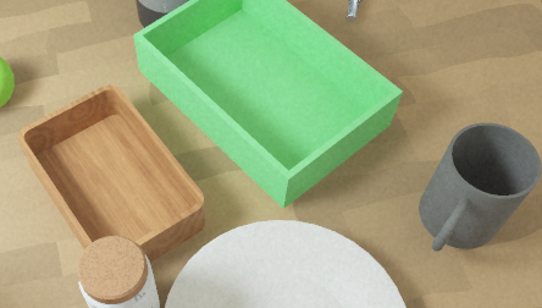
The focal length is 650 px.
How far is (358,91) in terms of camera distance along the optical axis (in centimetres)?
72.6

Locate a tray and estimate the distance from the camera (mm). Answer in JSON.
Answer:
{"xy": [112, 174], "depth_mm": 668}

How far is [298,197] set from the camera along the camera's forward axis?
2.201 ft

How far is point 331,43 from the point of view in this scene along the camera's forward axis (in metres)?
0.71

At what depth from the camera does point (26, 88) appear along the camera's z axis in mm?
728

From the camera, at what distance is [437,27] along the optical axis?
2.675ft

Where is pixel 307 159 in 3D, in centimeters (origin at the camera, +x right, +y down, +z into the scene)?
(3.4, 0.6, 62.8)

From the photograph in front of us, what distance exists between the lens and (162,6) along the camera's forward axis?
2.435 ft

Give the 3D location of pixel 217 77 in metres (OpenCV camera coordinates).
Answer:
(-0.062, -0.087, 0.749)

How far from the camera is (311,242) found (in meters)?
0.62

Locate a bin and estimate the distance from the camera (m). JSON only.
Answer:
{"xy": [266, 83], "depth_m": 0.748}

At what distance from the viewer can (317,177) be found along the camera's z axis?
67.3 cm
